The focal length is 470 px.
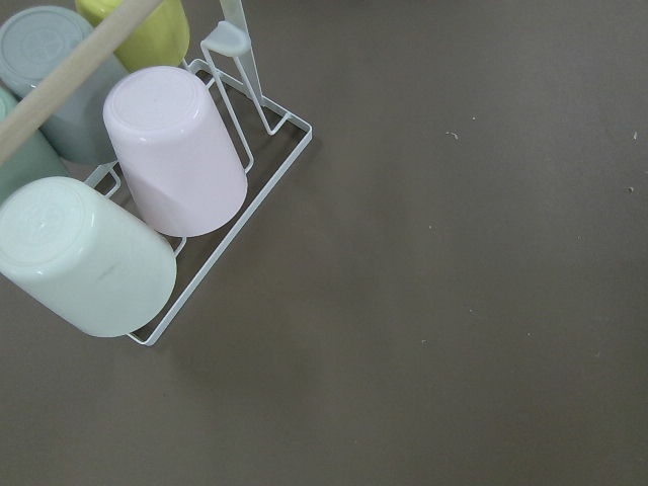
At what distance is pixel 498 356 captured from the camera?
36.4 cm

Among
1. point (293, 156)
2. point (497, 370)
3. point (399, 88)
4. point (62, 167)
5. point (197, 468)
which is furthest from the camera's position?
point (399, 88)

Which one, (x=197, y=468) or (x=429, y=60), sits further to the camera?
(x=429, y=60)

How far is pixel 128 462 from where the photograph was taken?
339mm

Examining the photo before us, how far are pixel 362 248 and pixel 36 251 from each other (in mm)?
237

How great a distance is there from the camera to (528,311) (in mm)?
375

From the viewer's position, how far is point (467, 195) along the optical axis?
404 mm

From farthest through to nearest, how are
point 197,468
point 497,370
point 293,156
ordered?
point 293,156 > point 497,370 > point 197,468

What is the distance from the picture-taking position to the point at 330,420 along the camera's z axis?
0.35 meters

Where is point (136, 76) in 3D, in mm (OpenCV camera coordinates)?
(-101, -91, 252)

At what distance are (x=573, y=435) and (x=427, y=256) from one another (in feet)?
0.56

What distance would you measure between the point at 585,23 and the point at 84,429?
22.49 inches

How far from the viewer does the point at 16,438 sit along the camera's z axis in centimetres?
34.2

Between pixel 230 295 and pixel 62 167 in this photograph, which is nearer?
pixel 62 167

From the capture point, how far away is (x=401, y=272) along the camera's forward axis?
1.257ft

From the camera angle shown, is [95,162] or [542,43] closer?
[95,162]

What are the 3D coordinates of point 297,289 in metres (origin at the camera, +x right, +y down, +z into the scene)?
(-0.022, 0.035, 0.378)

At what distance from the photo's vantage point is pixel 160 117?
0.796 feet

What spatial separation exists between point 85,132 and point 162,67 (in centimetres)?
7.3

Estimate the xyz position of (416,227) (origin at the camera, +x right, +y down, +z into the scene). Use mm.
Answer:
(77, -15, 395)

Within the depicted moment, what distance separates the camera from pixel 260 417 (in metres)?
0.35

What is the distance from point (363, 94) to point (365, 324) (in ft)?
0.69

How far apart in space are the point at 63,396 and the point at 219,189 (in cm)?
20.8
